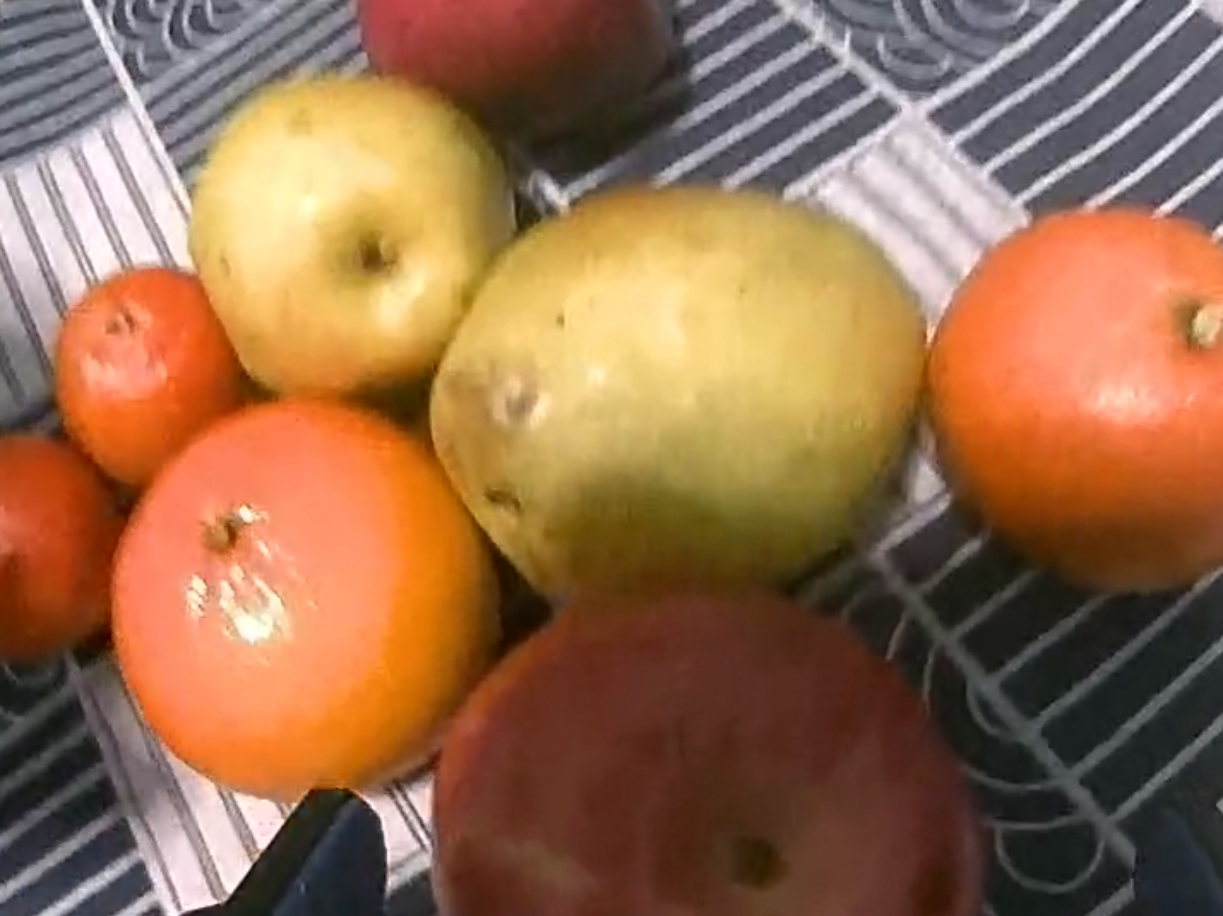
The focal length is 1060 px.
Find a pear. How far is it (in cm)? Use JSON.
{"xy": [674, 389], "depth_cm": 13.5}
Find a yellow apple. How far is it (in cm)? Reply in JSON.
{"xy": [348, 235], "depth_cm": 15.0}
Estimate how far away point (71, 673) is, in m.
0.188
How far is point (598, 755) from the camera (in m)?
0.116
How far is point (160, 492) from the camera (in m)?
0.148
